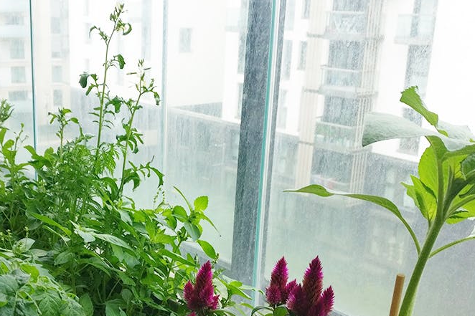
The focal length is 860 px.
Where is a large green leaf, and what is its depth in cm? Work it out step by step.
Position in the image: (364, 198)
Opposite edges: (289, 191), (410, 226)
Apparent size = √((410 − 289)² + (226 − 191)²) = 126 px
Real size ≈ 14.9 cm
Distance = focal length × real size / apparent size = 860 × 14.9 / 126 = 101.7 cm
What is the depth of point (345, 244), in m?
1.39
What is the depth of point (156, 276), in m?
1.44
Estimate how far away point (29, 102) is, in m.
2.17
